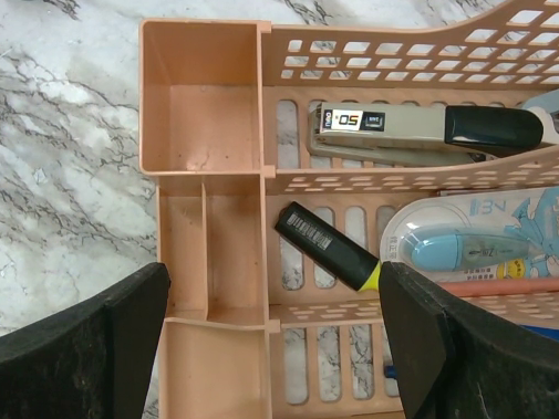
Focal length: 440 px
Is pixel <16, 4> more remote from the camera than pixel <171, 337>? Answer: yes
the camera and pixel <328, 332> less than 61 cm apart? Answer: yes
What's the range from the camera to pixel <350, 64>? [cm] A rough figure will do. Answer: 29 cm or so.
